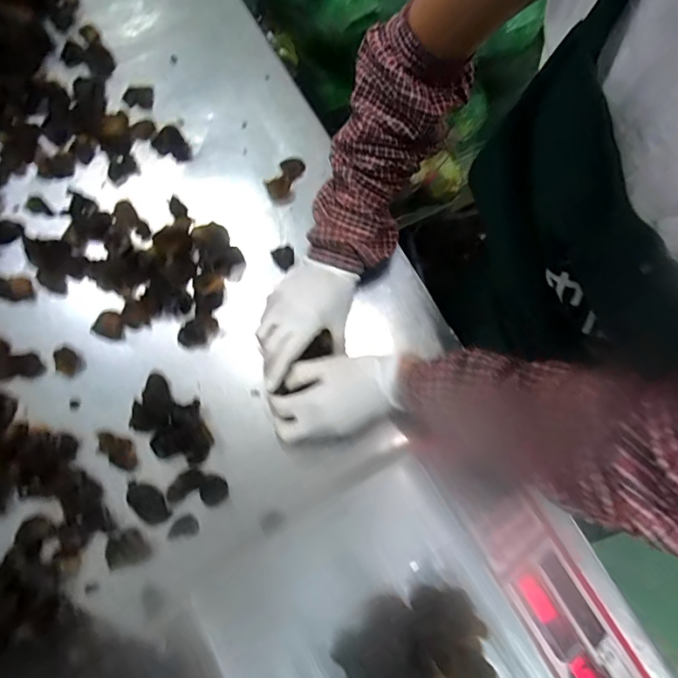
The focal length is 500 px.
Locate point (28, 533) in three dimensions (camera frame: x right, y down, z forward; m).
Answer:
(-0.310, 0.194, 0.489)

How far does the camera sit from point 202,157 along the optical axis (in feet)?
2.02

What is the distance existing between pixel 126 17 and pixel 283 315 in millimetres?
559

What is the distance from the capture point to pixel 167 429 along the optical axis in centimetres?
51.1

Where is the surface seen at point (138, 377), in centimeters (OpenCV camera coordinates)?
(-21.9, 4.2, 53.6)

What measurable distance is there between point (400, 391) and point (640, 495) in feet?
0.68

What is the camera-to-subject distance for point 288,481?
1.688ft

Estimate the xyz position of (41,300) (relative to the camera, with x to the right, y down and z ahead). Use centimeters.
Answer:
(-34.5, -4.5, 56.9)

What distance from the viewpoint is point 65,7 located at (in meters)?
0.71

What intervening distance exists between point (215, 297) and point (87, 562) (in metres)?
0.30

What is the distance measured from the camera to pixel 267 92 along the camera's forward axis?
0.65 metres

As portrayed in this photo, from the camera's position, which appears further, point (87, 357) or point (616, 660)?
point (87, 357)

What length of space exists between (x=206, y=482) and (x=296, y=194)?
0.35m

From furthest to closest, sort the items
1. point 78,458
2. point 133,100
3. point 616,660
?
point 133,100, point 78,458, point 616,660

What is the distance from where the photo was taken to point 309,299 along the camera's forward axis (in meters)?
0.50

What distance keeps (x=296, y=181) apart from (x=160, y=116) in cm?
20.1

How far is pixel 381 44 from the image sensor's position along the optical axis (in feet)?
1.47

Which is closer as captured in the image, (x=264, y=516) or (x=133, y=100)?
(x=264, y=516)

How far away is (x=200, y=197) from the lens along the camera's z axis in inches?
22.80

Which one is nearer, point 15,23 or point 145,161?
point 145,161

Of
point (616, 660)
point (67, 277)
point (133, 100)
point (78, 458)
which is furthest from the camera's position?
point (133, 100)

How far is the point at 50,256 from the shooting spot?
0.57 metres

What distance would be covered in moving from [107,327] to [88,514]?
0.647ft
